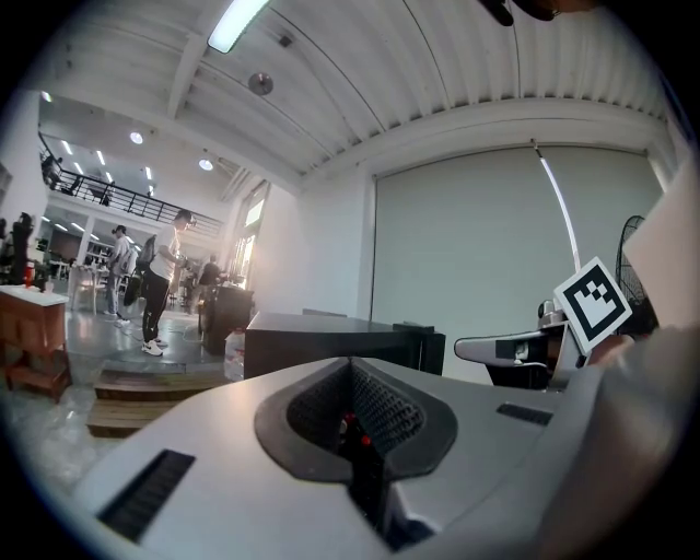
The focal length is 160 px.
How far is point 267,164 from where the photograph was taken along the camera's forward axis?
76.24 inches

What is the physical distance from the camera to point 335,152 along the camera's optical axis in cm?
197.5

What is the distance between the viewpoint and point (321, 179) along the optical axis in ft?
7.451

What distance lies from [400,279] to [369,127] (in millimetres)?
1810

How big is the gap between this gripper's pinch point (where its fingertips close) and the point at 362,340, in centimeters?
23.6

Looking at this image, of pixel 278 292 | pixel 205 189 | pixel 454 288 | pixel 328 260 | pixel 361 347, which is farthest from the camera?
pixel 205 189

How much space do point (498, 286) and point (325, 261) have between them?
1.706 meters

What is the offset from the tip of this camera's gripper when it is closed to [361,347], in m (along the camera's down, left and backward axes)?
(0.090, -0.014, -0.221)

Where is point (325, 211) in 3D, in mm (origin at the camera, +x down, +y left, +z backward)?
(-872, 332, -2067)

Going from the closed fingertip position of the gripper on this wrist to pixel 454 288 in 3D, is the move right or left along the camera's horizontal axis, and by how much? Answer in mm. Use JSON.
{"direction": "right", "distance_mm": 879}

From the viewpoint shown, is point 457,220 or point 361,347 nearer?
point 361,347

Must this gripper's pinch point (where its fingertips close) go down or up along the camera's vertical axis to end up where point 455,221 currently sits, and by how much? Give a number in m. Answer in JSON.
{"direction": "up", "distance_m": 0.582}

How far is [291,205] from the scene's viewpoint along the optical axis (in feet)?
8.752

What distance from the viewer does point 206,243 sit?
4335mm

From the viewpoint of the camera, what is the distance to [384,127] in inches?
60.05

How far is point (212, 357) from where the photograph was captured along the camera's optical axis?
1.661m

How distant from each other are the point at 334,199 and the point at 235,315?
2076 millimetres

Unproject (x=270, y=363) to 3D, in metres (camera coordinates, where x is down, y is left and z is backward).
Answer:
(0.146, 0.137, -0.249)

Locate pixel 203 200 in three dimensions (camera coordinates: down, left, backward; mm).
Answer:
(-2494, 4702, -4005)

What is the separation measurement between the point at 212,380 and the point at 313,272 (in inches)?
67.15

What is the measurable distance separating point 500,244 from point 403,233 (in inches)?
36.02

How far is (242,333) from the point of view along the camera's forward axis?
5.364ft

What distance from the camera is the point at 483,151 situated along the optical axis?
120.3 cm

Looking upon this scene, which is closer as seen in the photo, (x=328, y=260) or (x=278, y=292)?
(x=328, y=260)

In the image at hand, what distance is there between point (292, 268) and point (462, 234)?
208.2 cm

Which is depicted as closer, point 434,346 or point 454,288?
point 434,346

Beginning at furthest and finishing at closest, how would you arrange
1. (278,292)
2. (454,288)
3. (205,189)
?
(205,189)
(278,292)
(454,288)
